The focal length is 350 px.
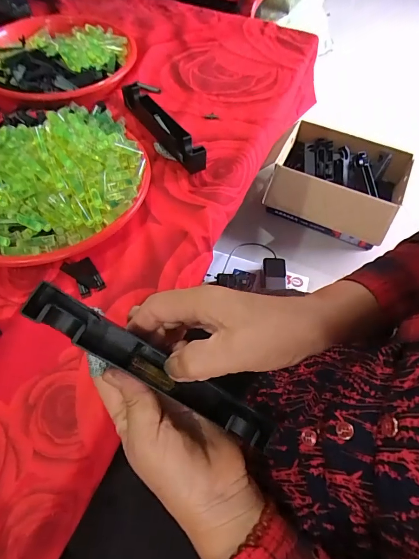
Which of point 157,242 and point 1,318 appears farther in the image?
point 157,242

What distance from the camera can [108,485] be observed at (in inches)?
13.56

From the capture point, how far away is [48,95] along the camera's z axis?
1.684ft

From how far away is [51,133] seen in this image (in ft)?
1.325

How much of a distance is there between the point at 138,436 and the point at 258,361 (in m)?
0.097

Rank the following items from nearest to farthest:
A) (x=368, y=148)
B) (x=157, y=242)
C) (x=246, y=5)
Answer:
(x=157, y=242) → (x=246, y=5) → (x=368, y=148)

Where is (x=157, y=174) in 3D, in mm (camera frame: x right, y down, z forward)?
(-69, -139, 474)

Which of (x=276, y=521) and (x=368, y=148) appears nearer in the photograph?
(x=276, y=521)

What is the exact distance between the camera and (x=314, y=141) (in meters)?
1.150

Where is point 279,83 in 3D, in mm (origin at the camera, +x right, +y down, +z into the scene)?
(119, -330, 611)

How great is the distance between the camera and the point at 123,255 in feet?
1.322

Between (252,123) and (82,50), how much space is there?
0.287 m

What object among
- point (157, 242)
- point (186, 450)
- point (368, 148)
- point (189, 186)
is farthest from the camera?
point (368, 148)

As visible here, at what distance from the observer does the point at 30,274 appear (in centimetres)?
38.4

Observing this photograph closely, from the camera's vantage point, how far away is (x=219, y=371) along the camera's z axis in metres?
0.215

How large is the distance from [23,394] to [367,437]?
289 mm

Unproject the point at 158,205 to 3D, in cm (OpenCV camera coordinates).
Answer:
(-6.4, -9.1, 44.3)

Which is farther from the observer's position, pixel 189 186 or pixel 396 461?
pixel 189 186

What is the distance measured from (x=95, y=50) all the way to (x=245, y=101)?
0.248 m

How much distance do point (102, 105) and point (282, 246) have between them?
2.464 ft

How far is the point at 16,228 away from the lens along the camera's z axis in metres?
0.383

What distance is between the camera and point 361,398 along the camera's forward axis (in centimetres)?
26.4

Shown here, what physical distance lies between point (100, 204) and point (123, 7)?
0.579 metres
